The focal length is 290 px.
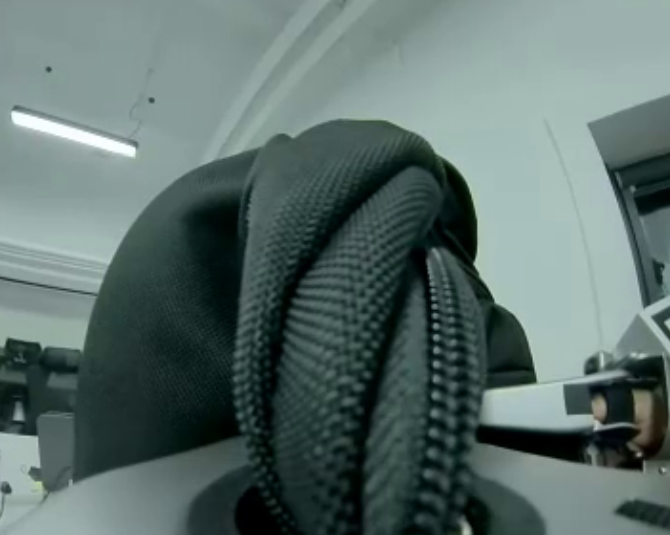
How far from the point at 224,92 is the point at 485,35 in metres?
2.166

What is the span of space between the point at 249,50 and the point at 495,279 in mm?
2345

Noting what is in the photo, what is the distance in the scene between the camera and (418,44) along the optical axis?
1192 mm

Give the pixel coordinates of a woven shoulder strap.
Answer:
(361,423)

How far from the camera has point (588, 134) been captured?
0.587 metres

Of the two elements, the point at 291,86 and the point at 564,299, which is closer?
the point at 564,299

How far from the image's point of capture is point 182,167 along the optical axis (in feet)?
9.895

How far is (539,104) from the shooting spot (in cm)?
71.2

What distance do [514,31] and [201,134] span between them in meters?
2.807

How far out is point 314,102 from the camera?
1.937 metres

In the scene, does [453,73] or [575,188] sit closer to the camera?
[575,188]

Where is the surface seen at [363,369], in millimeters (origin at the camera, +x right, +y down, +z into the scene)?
(7, 25, 68)

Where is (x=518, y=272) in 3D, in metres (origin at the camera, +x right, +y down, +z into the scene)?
(0.500, 0.010, 0.705)

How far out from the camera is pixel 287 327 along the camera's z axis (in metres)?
0.076

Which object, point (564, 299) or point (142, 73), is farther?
point (142, 73)

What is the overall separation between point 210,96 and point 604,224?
286.3 cm

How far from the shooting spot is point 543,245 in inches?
25.98

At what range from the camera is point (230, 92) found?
7.445 feet
